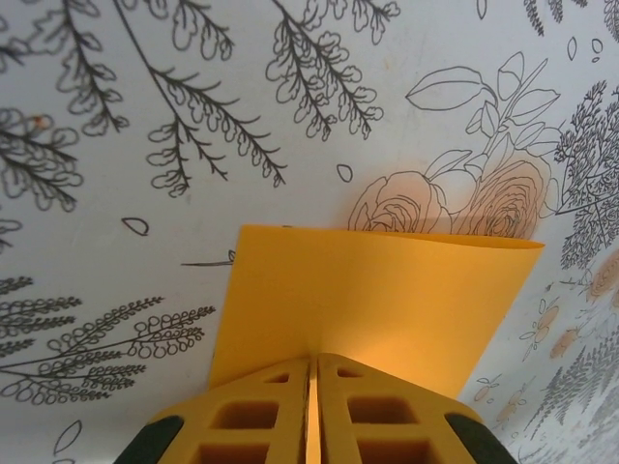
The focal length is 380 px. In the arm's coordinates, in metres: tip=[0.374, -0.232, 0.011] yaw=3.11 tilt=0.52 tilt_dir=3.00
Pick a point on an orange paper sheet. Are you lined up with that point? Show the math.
Orange paper sheet: at (409, 304)
Where the gripper would land: (310, 369)
Error right in the picture ≈ 0.029 m
Error up in the picture ≈ 0.011 m
Picture right, in the arm's axes = (cos(yaw), sin(yaw)) = (cos(3.11), sin(3.11)) = (-1.000, 0.032)
Picture up, in the arm's axes = (-sin(yaw), cos(yaw)) = (-0.032, -1.000)
Move = error right × picture right + error up × picture up = 0.029 × (-1.000, 0.032) + 0.011 × (-0.032, -1.000) = (-0.029, -0.010) m
Target = tip + move = (0.374, -0.232) + (-0.029, -0.010) = (0.345, -0.242) m
Length of the move = √((-0.029)² + (-0.010)²) = 0.031 m
Lined up (within 0.02 m)? 0.031 ≥ 0.02, so no
